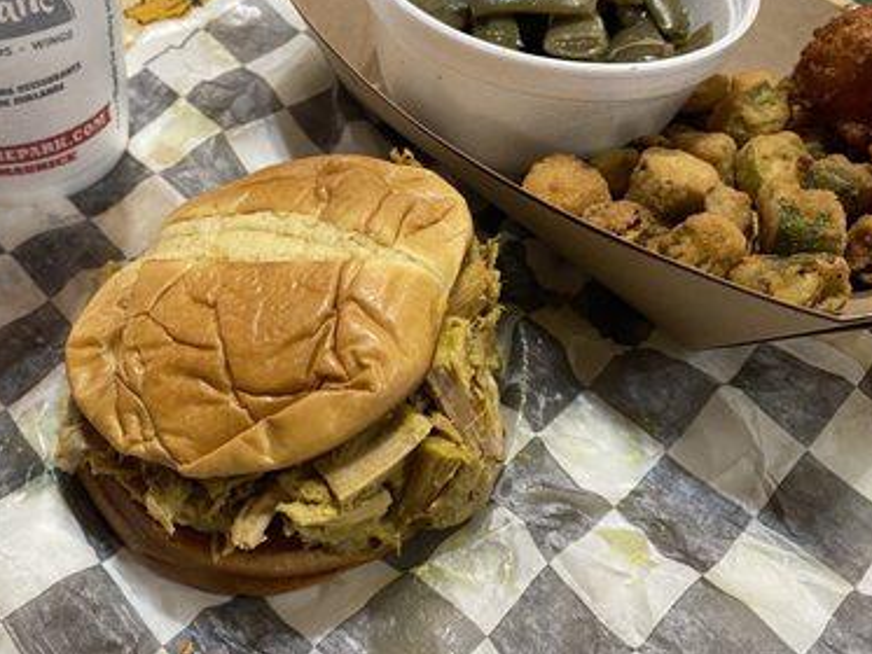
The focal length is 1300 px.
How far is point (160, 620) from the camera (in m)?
0.329
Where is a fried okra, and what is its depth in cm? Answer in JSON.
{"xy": [796, 279], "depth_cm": 33.6}
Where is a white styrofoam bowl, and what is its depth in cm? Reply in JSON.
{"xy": [529, 82], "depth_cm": 36.9}
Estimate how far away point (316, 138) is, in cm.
43.8
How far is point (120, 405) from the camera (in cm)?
31.7
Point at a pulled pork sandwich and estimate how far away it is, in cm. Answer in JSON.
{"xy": [293, 377], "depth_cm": 30.4}
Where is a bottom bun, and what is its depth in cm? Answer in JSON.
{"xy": [199, 550], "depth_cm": 32.3}
